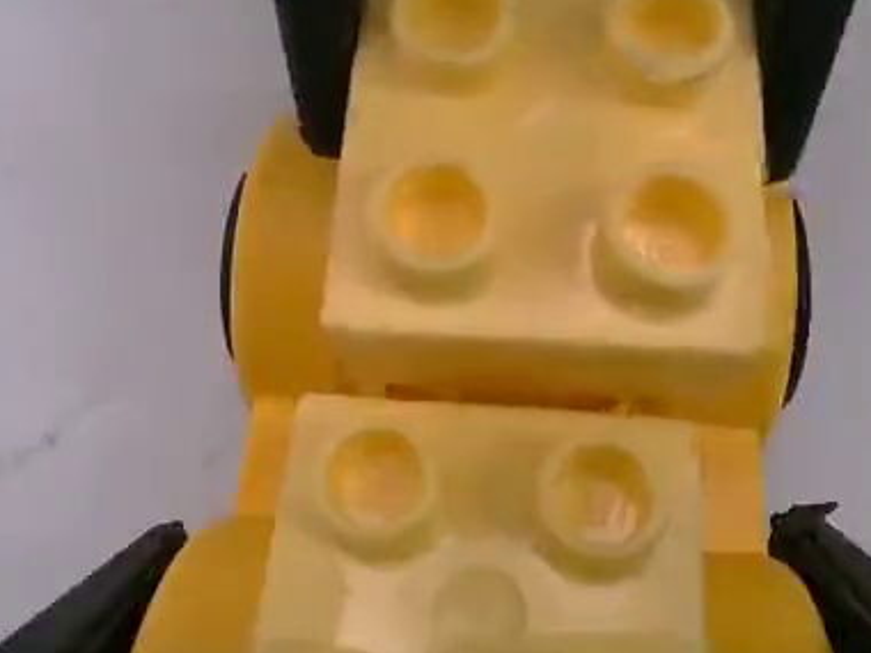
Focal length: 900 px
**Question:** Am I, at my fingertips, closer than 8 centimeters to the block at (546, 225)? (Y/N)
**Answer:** Y.

